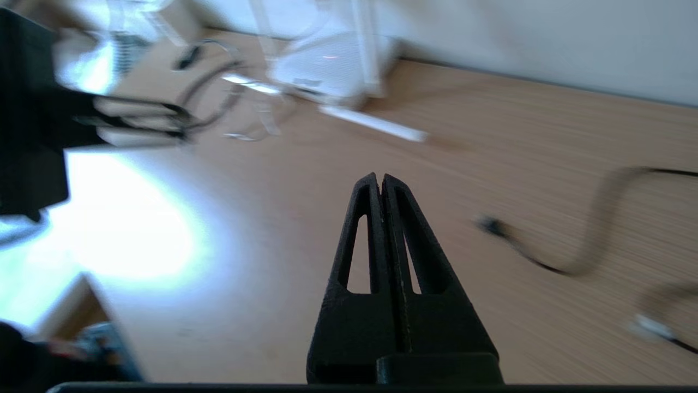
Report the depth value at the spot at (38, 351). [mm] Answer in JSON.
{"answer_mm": 469}
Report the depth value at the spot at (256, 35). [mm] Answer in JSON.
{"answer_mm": 795}
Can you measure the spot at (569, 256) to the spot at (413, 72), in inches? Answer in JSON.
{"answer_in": 12.2}
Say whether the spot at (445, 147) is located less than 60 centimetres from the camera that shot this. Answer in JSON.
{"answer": true}
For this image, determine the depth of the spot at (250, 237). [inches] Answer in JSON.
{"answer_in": 19.0}
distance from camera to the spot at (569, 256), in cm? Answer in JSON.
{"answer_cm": 30.3}
